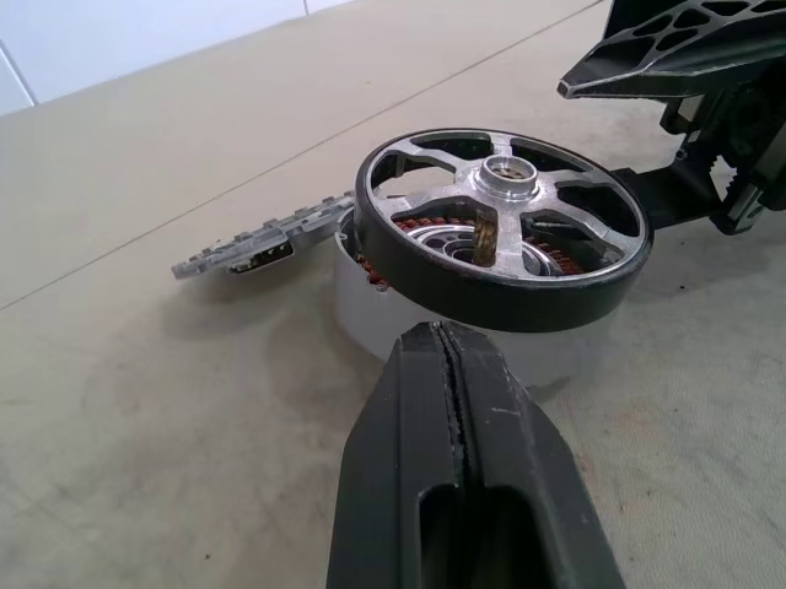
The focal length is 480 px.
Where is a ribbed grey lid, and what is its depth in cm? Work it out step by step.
Pixel: (258, 246)
Opposite edges: (260, 227), (275, 262)
Span in pixels = √((275 − 260)² + (262 − 227)²) = 38 px
Actual span ≈ 1.5 cm
Distance from the camera = focal length × actual span / span in pixels = 480 × 1.5 / 38 = 18.9 cm
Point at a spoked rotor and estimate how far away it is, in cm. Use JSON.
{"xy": [504, 234], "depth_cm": 13.0}
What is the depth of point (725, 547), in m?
0.125
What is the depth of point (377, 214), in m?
0.128
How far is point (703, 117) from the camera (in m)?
0.159
